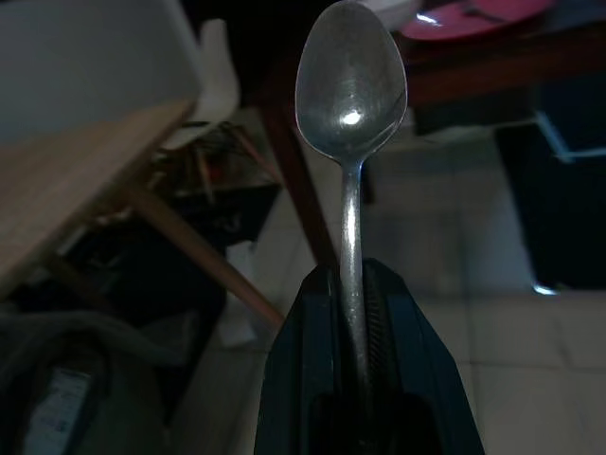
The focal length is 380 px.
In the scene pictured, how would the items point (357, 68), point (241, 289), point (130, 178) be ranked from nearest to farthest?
point (357, 68) → point (130, 178) → point (241, 289)

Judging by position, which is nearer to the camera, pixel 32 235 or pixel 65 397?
pixel 32 235

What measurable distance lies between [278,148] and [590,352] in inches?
29.43

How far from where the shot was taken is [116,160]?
1.808ft

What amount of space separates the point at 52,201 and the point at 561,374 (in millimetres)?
949

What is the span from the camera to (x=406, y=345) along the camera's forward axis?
0.071 m

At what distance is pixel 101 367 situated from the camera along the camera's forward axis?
0.711 meters

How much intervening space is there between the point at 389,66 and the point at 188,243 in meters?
0.664

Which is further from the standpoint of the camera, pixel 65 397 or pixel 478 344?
pixel 478 344

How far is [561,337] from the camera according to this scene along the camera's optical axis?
820mm

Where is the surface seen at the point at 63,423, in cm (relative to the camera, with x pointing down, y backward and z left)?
(30.7, -59.3, 36.9)

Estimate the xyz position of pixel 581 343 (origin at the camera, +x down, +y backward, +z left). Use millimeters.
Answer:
(249, -801, -578)

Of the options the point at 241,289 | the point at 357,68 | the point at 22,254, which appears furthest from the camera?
the point at 241,289

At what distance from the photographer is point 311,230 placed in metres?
0.778

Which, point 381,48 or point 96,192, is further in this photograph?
point 96,192

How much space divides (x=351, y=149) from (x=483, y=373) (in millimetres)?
850

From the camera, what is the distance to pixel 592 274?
899mm

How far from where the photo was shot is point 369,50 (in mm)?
124

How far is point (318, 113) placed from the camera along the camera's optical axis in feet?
0.424

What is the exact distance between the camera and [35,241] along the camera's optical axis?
16.60 inches

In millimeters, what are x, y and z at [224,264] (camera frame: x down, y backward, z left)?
(86, -804, 164)

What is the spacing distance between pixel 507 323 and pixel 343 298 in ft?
3.074

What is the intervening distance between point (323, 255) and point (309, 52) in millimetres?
706
